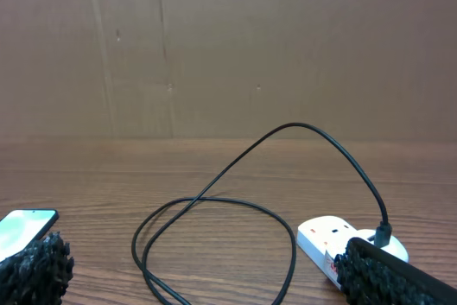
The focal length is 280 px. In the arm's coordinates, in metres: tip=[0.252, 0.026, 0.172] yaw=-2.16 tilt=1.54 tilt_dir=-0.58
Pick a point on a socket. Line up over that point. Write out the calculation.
Socket: at (328, 238)
Spot straight below the gripper: below the image
Error right in the image ≈ 0.125 m
Error up in the image ≈ 0.165 m
Image right, in the arm's axes = (cos(yaw), sin(yaw)) = (cos(-2.16), sin(-2.16)) = (-0.556, -0.831)
Image up, in the arm's axes = (-sin(yaw), cos(yaw)) = (0.831, -0.556)
Move = error right · image right + error up · image up = 0.125 · (-0.556, -0.831) + 0.165 · (0.831, -0.556) = (0.068, -0.196) m
Target = tip + move = (0.252, 0.026) + (0.068, -0.196) = (0.320, -0.170) m
Distance to move = √(0.068² + (-0.196)²) = 0.207 m
Lined up before moving (within 0.02 m)? 0.207 ≥ 0.02, so no
